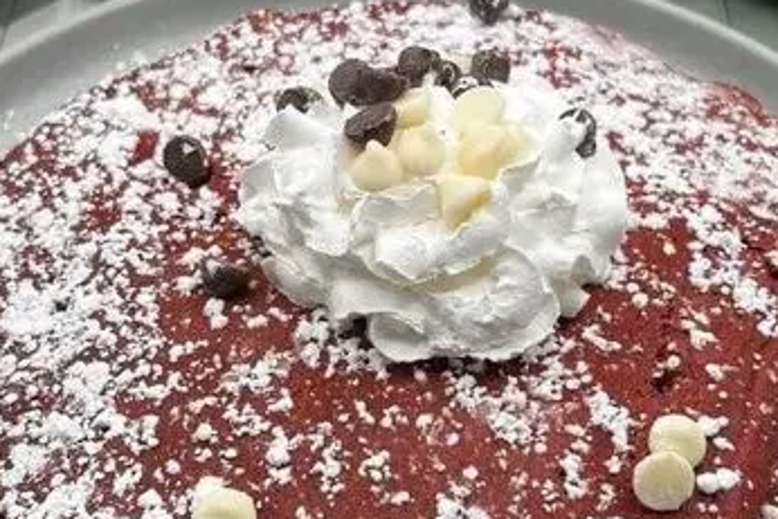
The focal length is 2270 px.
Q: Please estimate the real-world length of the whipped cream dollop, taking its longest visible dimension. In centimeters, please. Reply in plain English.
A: From one end to the other, the whipped cream dollop is roughly 7.3 centimetres.
